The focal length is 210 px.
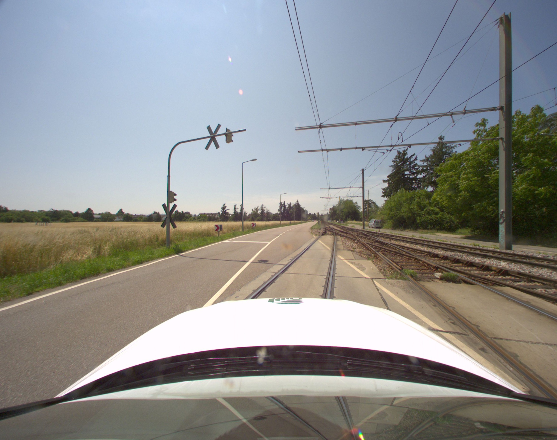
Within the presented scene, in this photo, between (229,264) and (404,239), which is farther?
(404,239)

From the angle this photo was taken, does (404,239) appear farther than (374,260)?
Yes

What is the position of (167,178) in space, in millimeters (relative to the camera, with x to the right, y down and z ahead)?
(-5709, -1970, 10348)

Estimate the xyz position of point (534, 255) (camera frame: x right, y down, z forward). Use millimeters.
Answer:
(11281, 1608, 9326)

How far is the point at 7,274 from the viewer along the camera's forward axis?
517cm

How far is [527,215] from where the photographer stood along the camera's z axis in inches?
609

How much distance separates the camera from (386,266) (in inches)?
279

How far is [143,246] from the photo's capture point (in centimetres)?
1028

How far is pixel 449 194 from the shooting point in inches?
806

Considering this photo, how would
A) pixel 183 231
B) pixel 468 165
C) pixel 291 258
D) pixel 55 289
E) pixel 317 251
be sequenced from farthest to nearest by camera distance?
pixel 468 165
pixel 183 231
pixel 317 251
pixel 291 258
pixel 55 289

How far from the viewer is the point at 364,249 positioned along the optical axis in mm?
12127

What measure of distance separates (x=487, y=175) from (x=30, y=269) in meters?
25.4

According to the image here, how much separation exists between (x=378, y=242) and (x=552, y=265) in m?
8.83

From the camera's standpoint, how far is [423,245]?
13.2 m

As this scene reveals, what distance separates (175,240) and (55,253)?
614 cm

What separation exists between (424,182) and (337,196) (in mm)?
26339

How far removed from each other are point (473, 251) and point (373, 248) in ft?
15.9

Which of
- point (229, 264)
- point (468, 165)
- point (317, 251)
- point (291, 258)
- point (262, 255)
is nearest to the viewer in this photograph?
point (229, 264)

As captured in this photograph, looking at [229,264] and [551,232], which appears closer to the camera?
[229,264]

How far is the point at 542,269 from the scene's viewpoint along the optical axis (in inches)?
267

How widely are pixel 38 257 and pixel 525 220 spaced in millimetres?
28267

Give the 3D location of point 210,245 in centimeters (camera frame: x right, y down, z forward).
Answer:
(-437, 161, 1275)

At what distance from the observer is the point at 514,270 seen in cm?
671
